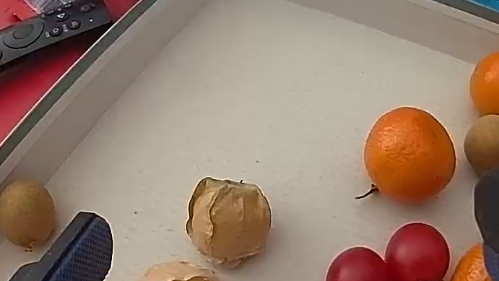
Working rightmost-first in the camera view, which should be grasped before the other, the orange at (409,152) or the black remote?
the orange
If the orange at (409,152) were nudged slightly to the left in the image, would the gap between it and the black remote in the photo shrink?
yes
